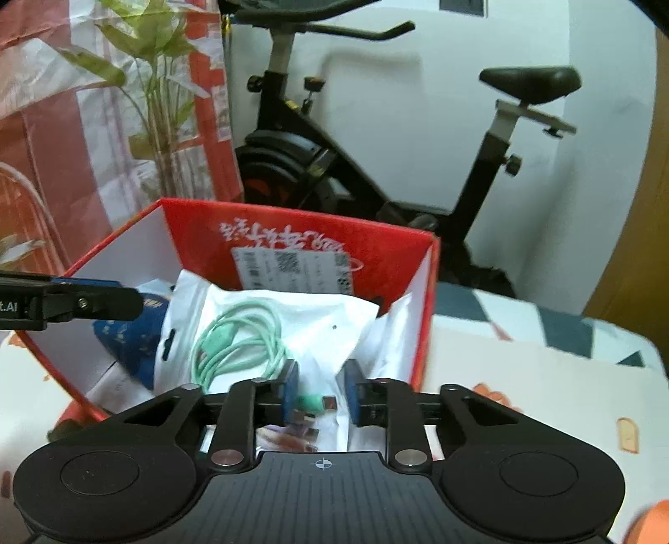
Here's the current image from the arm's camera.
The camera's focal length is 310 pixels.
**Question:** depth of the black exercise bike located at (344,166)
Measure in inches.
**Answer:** It's about 31.1 inches away.

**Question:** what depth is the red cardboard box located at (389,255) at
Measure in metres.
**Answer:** That's 0.265 metres.

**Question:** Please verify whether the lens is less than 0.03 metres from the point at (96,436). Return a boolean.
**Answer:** false

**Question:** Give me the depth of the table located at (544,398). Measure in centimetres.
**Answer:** Its depth is about 25.1 centimetres.

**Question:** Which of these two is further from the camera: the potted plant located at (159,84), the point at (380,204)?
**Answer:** I think the point at (380,204).

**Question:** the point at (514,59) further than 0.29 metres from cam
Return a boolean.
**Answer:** true

